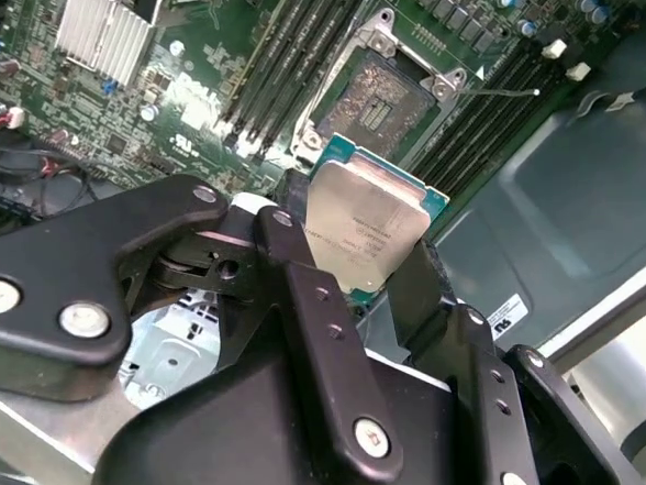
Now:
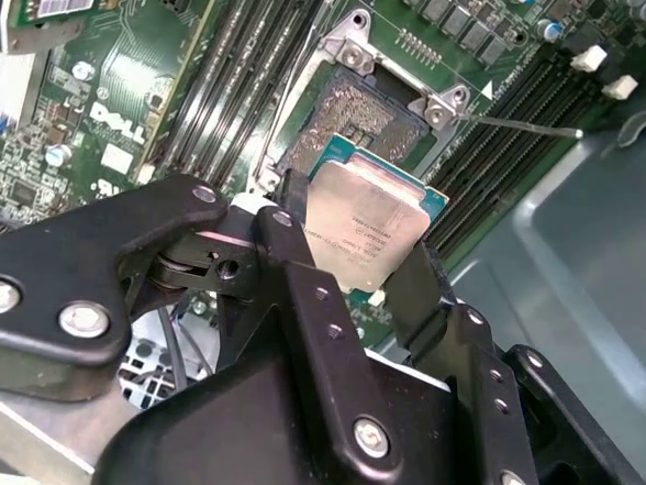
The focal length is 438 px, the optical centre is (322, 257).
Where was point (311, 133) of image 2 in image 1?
[345, 101]
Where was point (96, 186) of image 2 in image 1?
[173, 139]
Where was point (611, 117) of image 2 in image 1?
[574, 97]
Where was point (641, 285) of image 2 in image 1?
[583, 207]
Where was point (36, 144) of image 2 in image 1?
[133, 104]
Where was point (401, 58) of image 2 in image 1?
[415, 46]
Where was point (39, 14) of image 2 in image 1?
[177, 1]
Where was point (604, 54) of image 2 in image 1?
[565, 45]
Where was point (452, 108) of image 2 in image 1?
[453, 85]
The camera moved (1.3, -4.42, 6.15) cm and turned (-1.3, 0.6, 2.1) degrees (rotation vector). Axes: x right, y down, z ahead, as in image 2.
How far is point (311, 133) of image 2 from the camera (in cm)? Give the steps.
Match in image 1: (345, 101)
Lens distortion: small
Corrected for the turn = (345, 101) rotated by (1.3, -0.6, -2.1) degrees = (335, 89)
Disparity in y = 89 - 133 = -44 px
Pixels from centre = 89 - 257 = -168 px
Depth = (focal length · move down - pixels from centre · move ahead) / disparity = (438 · (-4.42) - (-168) · 6.15) / (-44) = (-1935.96 - (-1033.2)) / (-44) = -902.76 / (-44) = 20.5 cm
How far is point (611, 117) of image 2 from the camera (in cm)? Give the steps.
Match in image 1: (574, 97)
Lens distortion: small
Corrected for the turn = (574, 97) rotated by (1.3, -0.6, -2.1) degrees = (564, 78)
Disparity in x = 564 - 611 = -47 px
Pixels from centre = 564 - 322 = 242 px
Depth = (focal length · move right - pixels from centre · move ahead) / disparity = (438 · 1.3 - 242 · 6.15) / (-47) = (569.4 - 1488.3) / (-47) = -918.9 / (-47) = 19.6 cm
